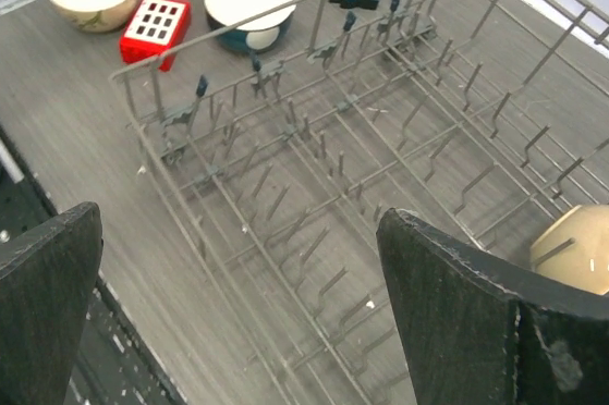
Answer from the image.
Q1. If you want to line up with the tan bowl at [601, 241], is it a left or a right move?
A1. right

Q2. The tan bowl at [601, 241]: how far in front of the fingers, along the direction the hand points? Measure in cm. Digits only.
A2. 11

